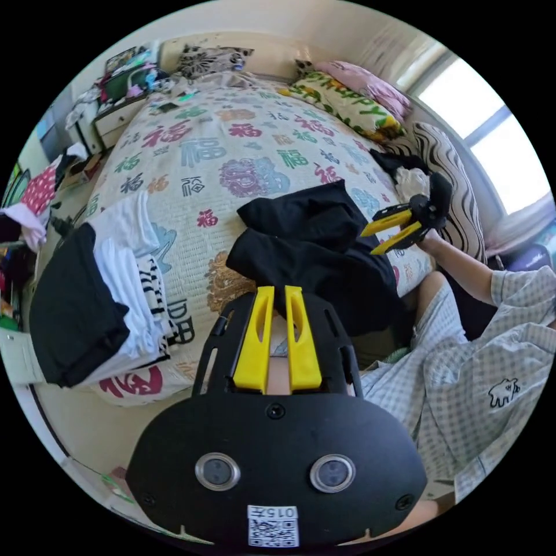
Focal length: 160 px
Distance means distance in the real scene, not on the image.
[request] Please estimate how far the spot at pixel [159, 194] lies from the spot at pixel [359, 183]. Reply in plain English.
[reply] Looks like 823 millimeters.
[request] From the viewpoint of this shot, is the spot at pixel [262, 212] under 700 millimeters away?
[reply] Yes
[request] Tell which is farther away: the spot at pixel [359, 183] or the spot at pixel [285, 196]. Reply in plain English.
[reply] My answer is the spot at pixel [359, 183].
[request] Which is the more distant of the spot at pixel [159, 194] and the spot at pixel [208, 172]? Reply in plain English.
[reply] I think the spot at pixel [208, 172].
[request] Work out how far the spot at pixel [228, 177] is from the camera's viewpoint. Reply in plain English.
[reply] I'd estimate 449 millimeters.
